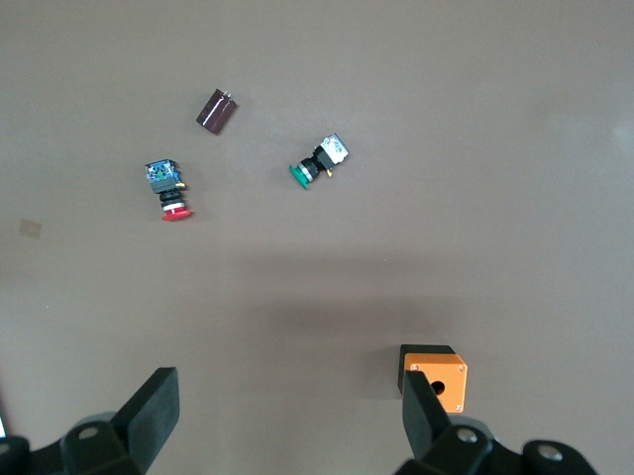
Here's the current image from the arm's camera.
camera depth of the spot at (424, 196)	54.2 centimeters
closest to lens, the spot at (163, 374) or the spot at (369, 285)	the spot at (163, 374)
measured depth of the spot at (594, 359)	57.8 centimeters
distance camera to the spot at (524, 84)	52.1 centimeters
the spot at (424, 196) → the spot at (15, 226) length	58.5 centimeters
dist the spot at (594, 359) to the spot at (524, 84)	42.4 centimeters
